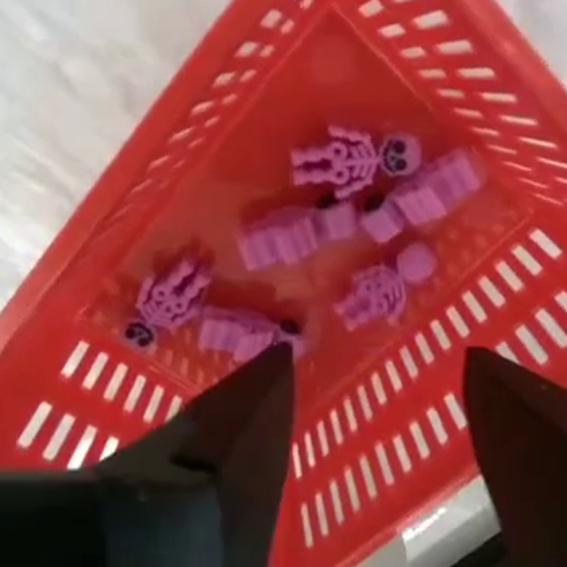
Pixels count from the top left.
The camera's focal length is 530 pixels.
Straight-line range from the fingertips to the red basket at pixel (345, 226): 5 centimetres.
